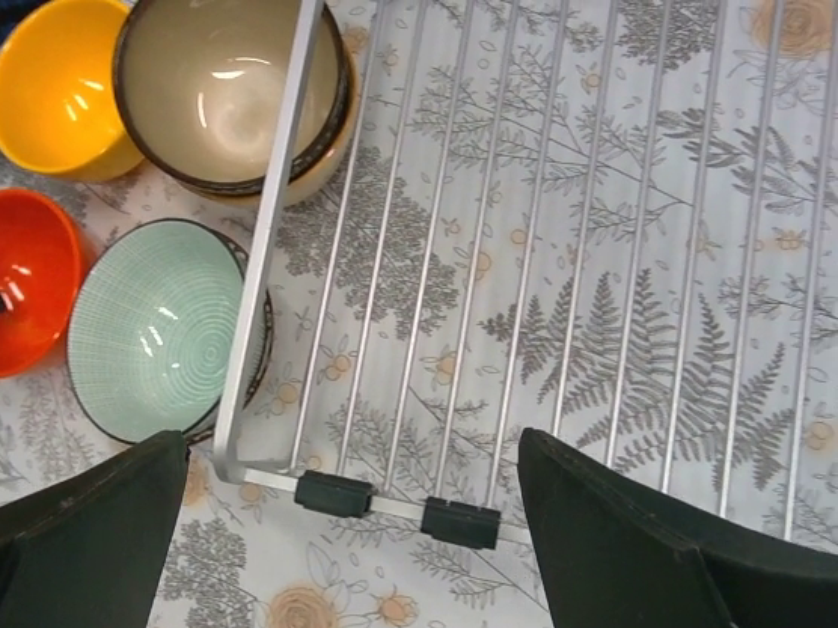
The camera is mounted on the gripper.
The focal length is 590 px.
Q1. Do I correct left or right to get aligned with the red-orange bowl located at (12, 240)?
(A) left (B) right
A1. A

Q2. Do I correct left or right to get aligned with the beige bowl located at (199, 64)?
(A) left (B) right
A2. A

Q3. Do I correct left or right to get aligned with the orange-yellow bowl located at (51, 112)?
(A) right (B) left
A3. B

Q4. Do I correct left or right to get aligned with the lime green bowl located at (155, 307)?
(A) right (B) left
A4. B

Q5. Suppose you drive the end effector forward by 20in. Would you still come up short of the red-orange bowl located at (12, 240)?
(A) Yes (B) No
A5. B

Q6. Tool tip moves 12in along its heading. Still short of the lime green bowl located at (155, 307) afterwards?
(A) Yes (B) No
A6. B

